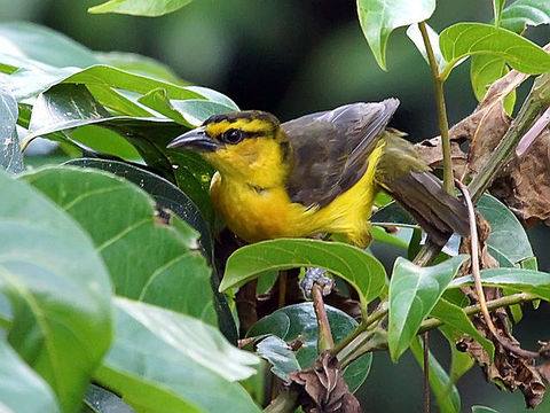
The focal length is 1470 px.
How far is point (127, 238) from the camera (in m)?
0.362
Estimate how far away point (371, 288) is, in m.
0.437
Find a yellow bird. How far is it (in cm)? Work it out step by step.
Position in the image: (317, 174)
Edges: (169, 147), (462, 204)
Apparent size = √((462 − 169)² + (204 − 147)²) = 298 px
Actual size ≈ 13.0 cm
Depth = focal length × actual size / apparent size = 1470 × 13.0 / 298 = 64.1 cm
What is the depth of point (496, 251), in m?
0.513
